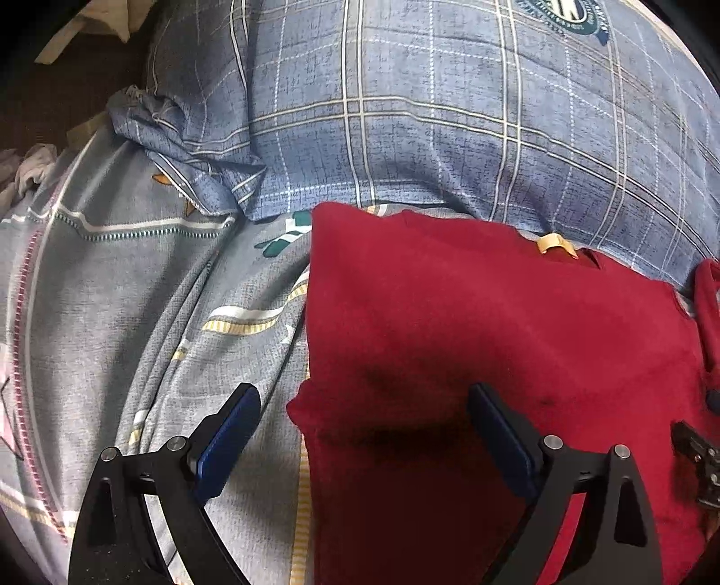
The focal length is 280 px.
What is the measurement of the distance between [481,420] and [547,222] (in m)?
0.26

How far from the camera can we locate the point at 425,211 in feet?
0.81

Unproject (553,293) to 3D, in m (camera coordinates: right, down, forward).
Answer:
(0.124, -0.008, 0.151)

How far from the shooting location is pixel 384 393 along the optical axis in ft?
0.39

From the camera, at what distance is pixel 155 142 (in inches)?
7.47

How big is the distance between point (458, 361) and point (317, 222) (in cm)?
11.9

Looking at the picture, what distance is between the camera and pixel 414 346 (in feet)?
0.41

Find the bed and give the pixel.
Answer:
(113, 315)

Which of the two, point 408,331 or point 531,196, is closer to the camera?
point 408,331

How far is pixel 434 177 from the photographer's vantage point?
0.24m

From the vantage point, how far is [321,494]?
98 millimetres

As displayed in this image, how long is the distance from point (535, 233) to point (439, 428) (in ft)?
0.82

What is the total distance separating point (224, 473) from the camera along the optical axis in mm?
72

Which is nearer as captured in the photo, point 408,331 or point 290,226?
point 408,331

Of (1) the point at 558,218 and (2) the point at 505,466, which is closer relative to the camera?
(2) the point at 505,466

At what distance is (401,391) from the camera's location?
0.12m

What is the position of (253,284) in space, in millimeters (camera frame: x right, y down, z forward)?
(-70, -14, 172)

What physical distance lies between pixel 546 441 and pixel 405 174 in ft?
0.80
